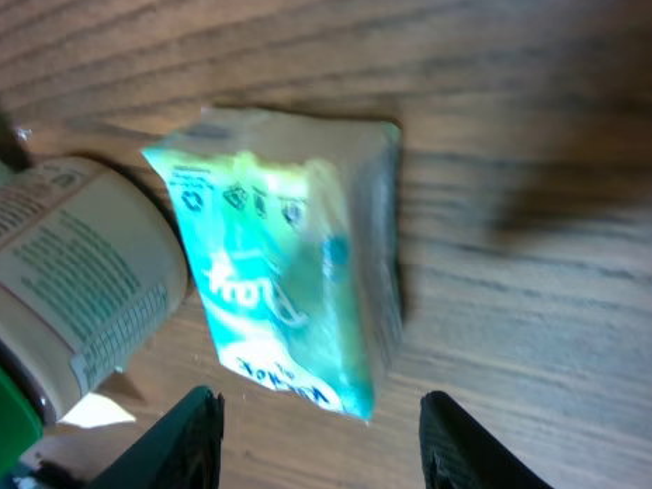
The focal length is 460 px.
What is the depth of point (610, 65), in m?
0.075
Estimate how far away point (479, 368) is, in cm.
12.6
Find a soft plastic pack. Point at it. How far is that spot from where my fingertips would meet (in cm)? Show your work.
Where the fingertips would meet: at (330, 413), depth ≈ 9.5 cm
Soft plastic pack: at (277, 177), depth ≈ 8.6 cm
Forward = object depth − fingertip depth = 8.6 − 9.5 = -0.9 cm
Right of the fingertips ≈ -1.0 cm
Down from the fingertips ≈ -4.8 cm
Total distance = √(forward² + right² + down²) = √((-0.9)² + (-1.0)² + (-4.8)²) = 5.0 cm
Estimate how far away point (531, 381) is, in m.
0.120
